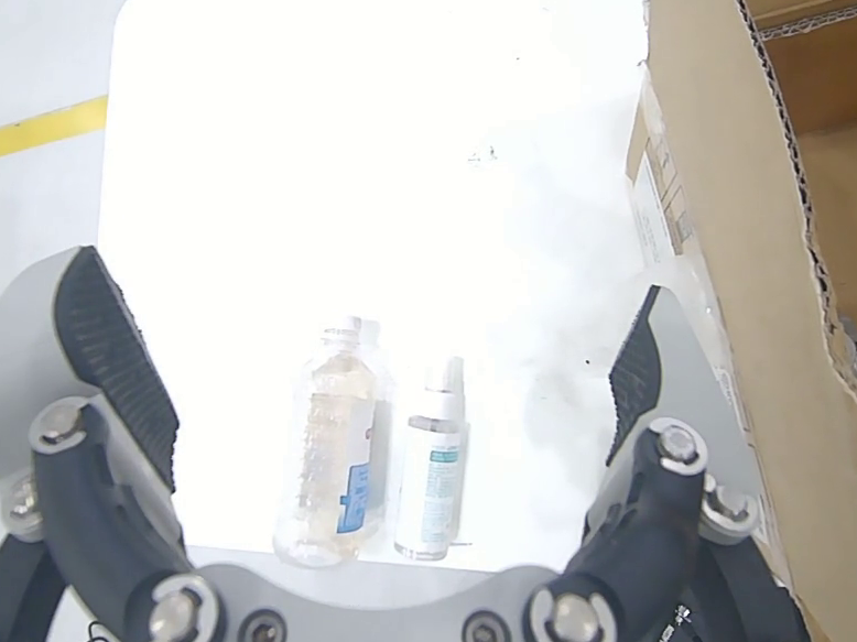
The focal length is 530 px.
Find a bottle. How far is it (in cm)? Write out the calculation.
Location: (326, 477)
Edges: (313, 566), (357, 318)
Apparent size = √((357 - 313)² + (566 - 318)²) = 252 px
True size ≈ 17.9 cm
Distance from the camera = focal length · true size / apparent size = 530 · 17.9 / 252 = 37.6 cm
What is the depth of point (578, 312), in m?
0.378
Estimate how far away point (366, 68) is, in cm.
45.0
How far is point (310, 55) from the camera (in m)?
0.471
